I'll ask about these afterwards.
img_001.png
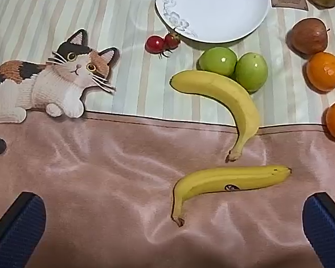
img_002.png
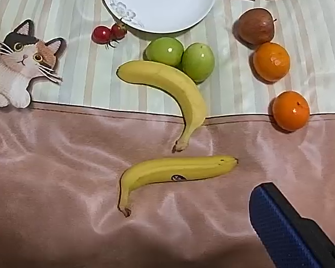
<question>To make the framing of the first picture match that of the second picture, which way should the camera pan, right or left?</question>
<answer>right</answer>
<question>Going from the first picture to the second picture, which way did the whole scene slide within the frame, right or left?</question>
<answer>left</answer>
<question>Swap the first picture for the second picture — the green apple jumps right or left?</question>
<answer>left</answer>
